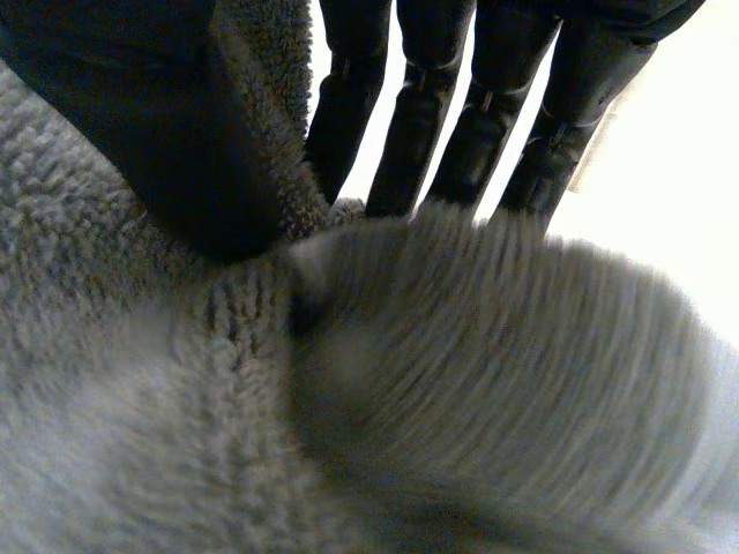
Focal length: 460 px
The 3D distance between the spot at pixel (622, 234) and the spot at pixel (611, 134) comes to 225 millimeters.
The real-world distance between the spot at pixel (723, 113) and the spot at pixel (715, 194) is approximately 106 millimeters.
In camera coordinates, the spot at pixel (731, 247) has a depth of 549 millimeters.
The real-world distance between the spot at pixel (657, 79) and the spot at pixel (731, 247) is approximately 287 millimeters.
